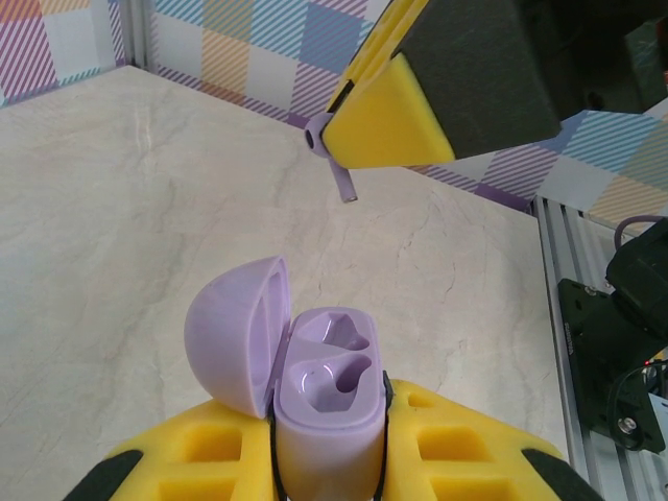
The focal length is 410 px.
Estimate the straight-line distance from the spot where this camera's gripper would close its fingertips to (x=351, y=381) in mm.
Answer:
13

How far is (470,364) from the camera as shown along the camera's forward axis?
37.7cm

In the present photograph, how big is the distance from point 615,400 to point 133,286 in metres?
0.439

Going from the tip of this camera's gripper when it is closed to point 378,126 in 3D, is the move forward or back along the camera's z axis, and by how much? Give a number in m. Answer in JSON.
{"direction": "forward", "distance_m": 0.030}

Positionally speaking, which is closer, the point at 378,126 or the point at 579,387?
the point at 378,126

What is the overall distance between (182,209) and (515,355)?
1.231ft

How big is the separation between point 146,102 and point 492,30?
609mm

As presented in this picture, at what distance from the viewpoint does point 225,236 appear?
0.430 metres

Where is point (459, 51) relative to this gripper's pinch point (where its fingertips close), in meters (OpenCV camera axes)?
(0.034, -0.089, 0.016)

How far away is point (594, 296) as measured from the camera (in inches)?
18.90

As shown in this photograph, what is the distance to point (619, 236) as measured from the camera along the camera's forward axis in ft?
1.724

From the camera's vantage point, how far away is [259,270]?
85 millimetres

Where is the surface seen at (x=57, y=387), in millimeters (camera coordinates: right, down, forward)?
(-187, 94, 280)

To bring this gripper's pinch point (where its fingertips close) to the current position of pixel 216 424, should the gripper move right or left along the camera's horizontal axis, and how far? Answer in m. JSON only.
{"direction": "left", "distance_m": 0.020}

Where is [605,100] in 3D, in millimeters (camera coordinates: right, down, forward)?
(84, -46, 123)

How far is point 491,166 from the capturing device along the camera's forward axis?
2.195 feet

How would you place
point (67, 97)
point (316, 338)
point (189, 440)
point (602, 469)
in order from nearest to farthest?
point (189, 440), point (316, 338), point (602, 469), point (67, 97)

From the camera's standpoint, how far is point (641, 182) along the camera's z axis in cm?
61.3

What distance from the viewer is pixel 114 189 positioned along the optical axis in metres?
0.445

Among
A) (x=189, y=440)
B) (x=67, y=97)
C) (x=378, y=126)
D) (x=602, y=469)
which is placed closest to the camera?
(x=189, y=440)

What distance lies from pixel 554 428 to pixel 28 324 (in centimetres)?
43.3

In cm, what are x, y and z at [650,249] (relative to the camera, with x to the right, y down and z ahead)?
(27.2, -0.2, 34.1)

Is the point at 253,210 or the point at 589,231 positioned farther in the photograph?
the point at 589,231

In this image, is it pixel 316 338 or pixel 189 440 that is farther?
pixel 316 338

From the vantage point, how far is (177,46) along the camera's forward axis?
0.719 m

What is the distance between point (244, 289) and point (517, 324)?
0.421 metres

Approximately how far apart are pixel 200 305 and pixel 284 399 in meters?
0.023
